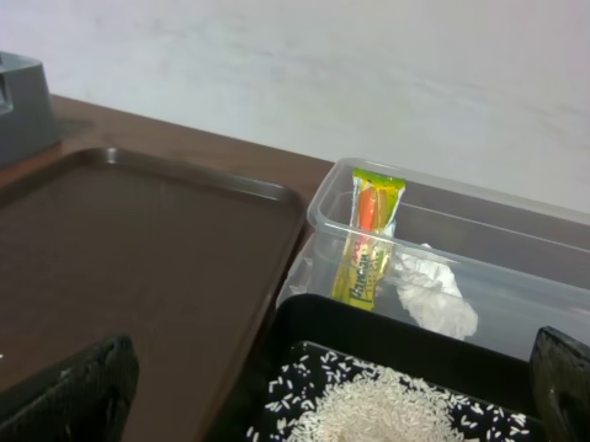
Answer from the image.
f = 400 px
What's the camera's distance to the white tissue?
32.8 cm
What's the camera's distance to the snack wrapper?
35.0 cm
distance left right from fingers to the white tissue?
9.0 cm right
The snack wrapper, left of the hand or right of it?
right
